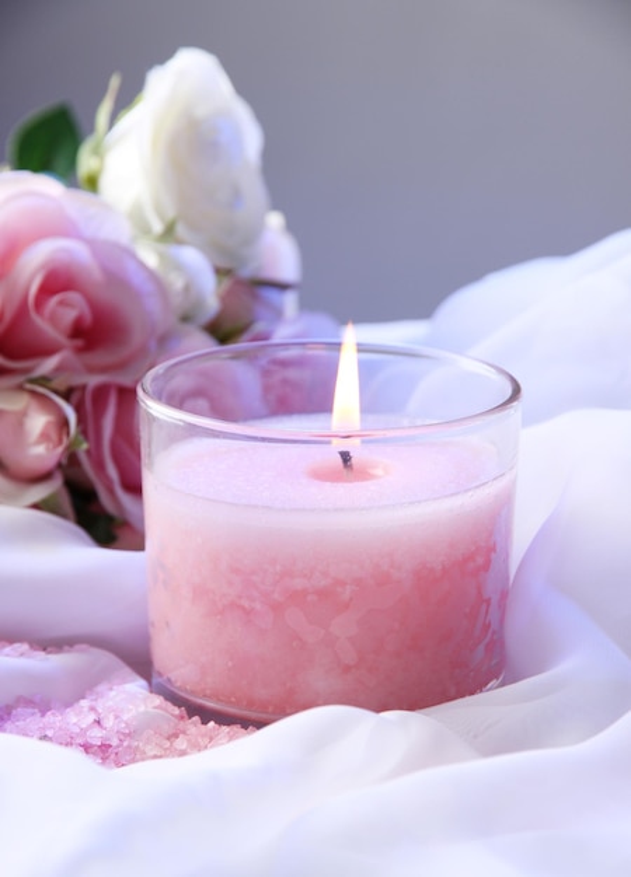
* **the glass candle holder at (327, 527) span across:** 87 mm
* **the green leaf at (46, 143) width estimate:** 24 mm
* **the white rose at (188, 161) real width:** 50 mm
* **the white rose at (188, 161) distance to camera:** 598 mm
